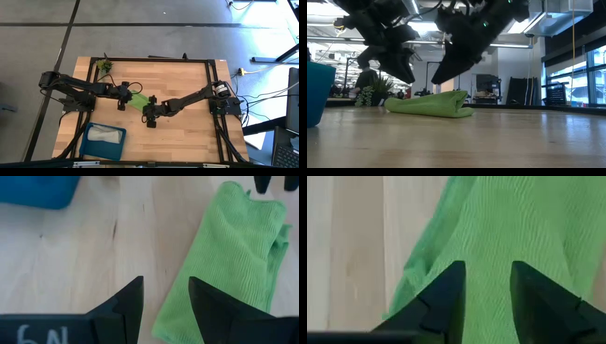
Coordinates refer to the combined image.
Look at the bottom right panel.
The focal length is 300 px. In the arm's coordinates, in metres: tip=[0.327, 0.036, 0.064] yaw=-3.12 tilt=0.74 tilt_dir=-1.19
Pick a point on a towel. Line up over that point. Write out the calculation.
Towel: at (536, 231)
Where the gripper would land: (520, 294)
Error right in the image ≈ 0.013 m
Error up in the image ≈ 0.036 m
Image right, in the arm's axes = (cos(yaw), sin(yaw)) = (cos(-3.12), sin(-3.12)) = (-1.000, -0.022)
Image up, in the arm's axes = (-sin(yaw), cos(yaw)) = (0.022, -1.000)
Move = error right × image right + error up × image up = 0.013 × (-1.000, -0.022) + 0.036 × (0.022, -1.000) = (-0.012, -0.036) m
Target = tip + move = (0.327, 0.036) + (-0.012, -0.036) = (0.315, 0.000) m
Distance to move = √((-0.012)² + (-0.036)²) = 0.038 m
Lined up before the move (within 0.02 m)? 0.038 ≥ 0.02, so no
